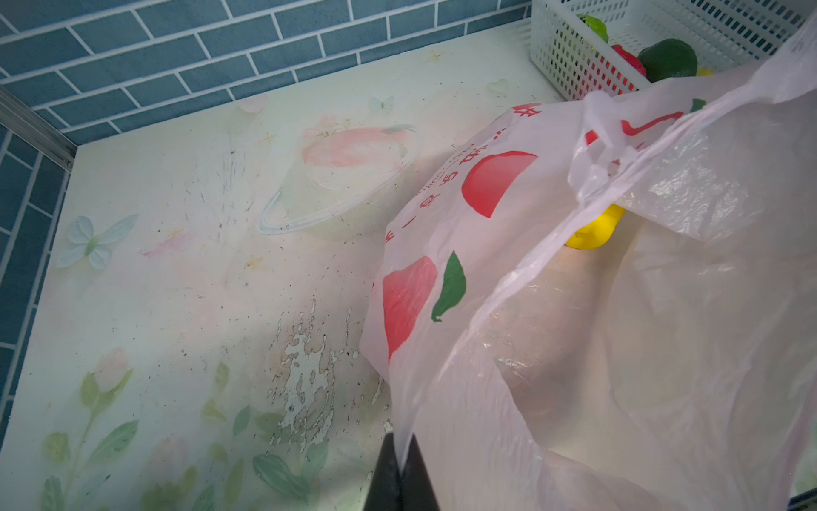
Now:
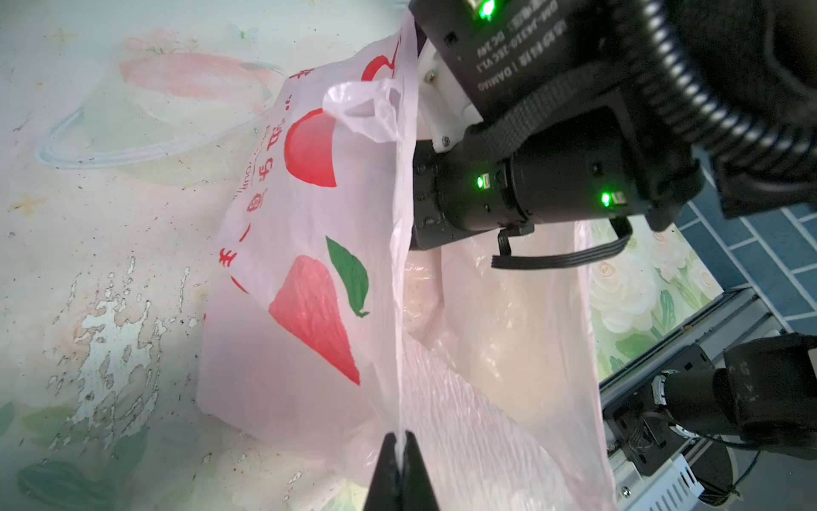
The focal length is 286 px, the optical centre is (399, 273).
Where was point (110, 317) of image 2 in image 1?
[301, 347]
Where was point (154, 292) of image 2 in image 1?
[328, 328]
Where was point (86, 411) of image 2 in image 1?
[289, 419]
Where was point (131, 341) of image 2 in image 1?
[315, 367]
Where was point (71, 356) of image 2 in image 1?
[280, 375]
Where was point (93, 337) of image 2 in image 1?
[292, 361]
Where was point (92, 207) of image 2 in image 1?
[289, 261]
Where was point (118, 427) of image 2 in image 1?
[308, 435]
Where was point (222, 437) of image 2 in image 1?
hidden
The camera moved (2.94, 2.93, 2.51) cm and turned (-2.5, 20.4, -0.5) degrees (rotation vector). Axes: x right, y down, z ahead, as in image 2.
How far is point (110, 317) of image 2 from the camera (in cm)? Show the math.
In image 1: (301, 347)
Lens distortion: small
With the camera's turn undone = (301, 347) rotated by (2.5, -20.4, 0.5) degrees = (166, 347)
Parallax in x = 166 - 110 = 56 px
Pixels from centre = 166 - 399 = -233 px
Depth = (focal length · move right - pixels from centre · move ahead) / parallax = (286 · 2.94 - (-233) · 2.51) / 56 = (840.84 - (-584.83)) / 56 = 1425.67 / 56 = 25.5 cm
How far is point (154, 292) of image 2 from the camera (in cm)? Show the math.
In image 1: (328, 328)
Lens distortion: small
With the camera's turn undone = (328, 328) rotated by (2.5, -20.4, 0.5) degrees = (204, 322)
Parallax in x = 204 - 154 = 50 px
Pixels from centre = 204 - 399 = -195 px
Depth = (focal length · move right - pixels from centre · move ahead) / parallax = (286 · 2.94 - (-195) · 2.51) / 50 = (840.84 - (-489.45)) / 50 = 1330.29 / 50 = 26.6 cm
